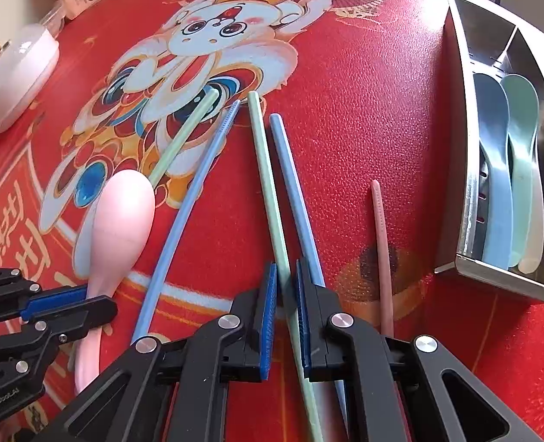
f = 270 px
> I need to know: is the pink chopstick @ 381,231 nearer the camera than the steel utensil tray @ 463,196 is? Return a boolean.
False
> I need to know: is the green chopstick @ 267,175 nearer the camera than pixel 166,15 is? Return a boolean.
True
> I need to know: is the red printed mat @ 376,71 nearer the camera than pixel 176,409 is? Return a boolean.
False
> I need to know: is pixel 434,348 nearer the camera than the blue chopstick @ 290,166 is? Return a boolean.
True
